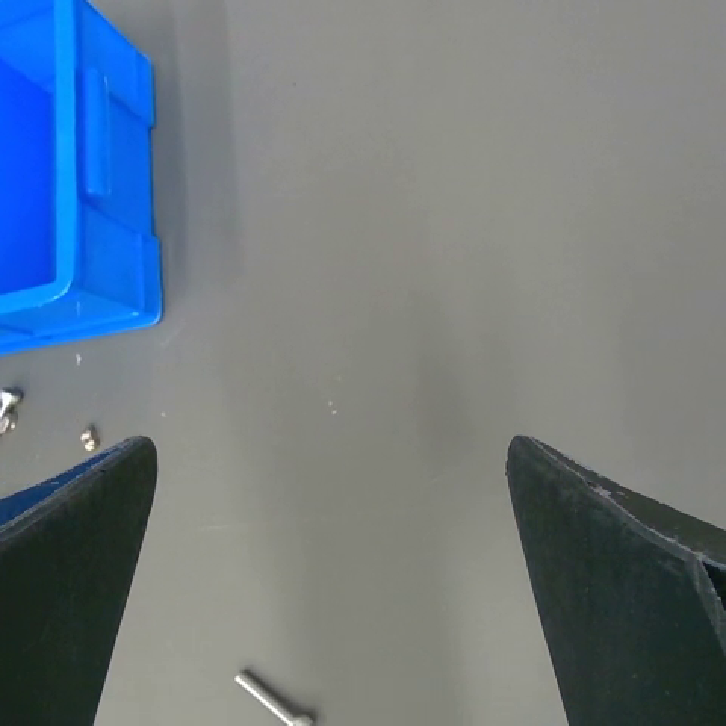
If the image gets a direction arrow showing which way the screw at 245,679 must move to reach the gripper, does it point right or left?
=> Right.
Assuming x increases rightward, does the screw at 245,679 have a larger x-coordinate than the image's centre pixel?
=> No.
